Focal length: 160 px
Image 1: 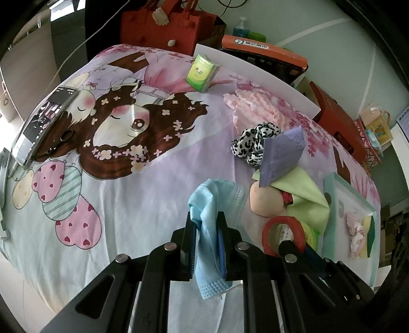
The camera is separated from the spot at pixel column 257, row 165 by 0.202 metres.
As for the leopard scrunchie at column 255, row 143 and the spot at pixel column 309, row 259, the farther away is the leopard scrunchie at column 255, row 143.
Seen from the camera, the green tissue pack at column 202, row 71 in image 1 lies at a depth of 0.235 metres.
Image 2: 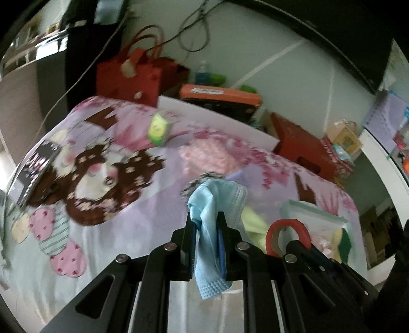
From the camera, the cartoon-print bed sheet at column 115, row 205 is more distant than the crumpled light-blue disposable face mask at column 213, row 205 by 0.109 metres.
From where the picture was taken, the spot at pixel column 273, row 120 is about 0.642 metres away.
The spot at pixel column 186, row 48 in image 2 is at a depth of 0.537 metres.
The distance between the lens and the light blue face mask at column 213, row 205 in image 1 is 0.107 metres.
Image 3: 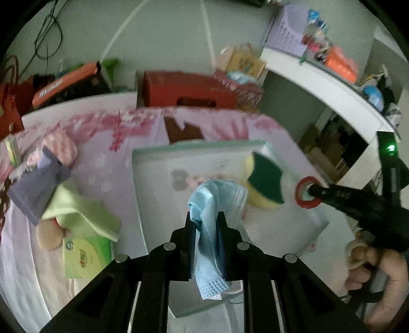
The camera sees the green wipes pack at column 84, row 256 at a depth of 0.113 metres.
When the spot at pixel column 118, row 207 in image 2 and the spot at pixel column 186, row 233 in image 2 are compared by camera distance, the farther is the spot at pixel column 118, row 207 in image 2.
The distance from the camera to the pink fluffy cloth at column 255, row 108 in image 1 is 0.240 metres.
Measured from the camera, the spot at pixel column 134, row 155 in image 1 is 0.178 metres away.
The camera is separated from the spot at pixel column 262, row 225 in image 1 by 0.179 metres.
